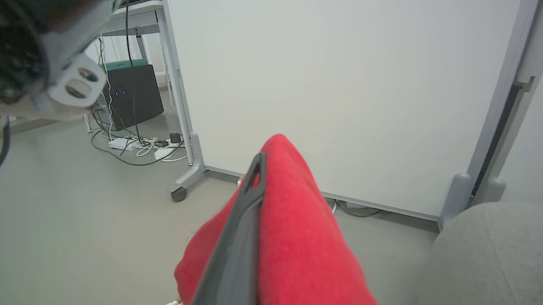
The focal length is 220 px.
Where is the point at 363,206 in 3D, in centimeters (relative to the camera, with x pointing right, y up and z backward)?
(34.6, -20.6, -83.9)

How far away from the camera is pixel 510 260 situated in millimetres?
252

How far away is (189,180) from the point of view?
106.9 cm

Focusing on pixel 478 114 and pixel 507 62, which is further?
pixel 478 114

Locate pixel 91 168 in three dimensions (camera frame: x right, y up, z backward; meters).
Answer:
(-1.030, -0.091, -1.239)

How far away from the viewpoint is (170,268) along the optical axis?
656 mm

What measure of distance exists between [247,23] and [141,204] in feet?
2.702

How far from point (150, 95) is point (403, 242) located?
2.276 m

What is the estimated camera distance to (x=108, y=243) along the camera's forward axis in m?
0.750

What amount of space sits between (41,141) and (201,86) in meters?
1.770

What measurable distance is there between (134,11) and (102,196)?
847 millimetres

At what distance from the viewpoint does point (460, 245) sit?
32.7 centimetres

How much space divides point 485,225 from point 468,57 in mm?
390

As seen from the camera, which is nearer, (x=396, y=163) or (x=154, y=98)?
(x=396, y=163)

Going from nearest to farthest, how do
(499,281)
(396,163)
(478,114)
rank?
(499,281) < (478,114) < (396,163)

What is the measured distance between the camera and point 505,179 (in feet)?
1.822

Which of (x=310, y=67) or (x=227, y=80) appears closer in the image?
(x=310, y=67)

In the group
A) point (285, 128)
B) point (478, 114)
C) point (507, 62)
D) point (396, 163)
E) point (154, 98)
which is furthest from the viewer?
point (154, 98)

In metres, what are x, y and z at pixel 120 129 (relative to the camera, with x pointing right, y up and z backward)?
(-1.229, 0.188, -1.774)

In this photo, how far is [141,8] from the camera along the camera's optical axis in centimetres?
89.2

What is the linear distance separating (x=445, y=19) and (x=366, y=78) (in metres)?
0.206

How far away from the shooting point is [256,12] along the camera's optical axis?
644 mm

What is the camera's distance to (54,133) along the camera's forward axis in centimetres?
183.0
